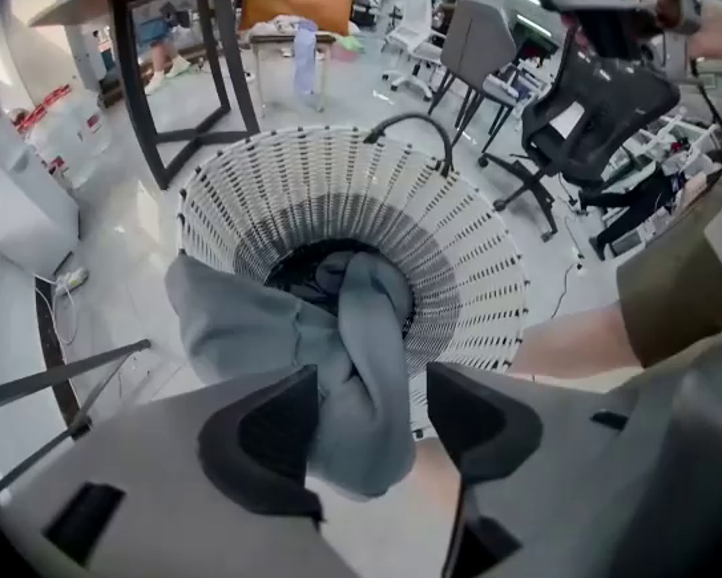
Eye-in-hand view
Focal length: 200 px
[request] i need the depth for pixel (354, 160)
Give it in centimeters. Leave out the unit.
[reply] 29.0
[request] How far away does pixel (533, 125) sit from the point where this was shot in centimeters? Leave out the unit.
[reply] 53.6
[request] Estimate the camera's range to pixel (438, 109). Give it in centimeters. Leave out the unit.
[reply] 118.3
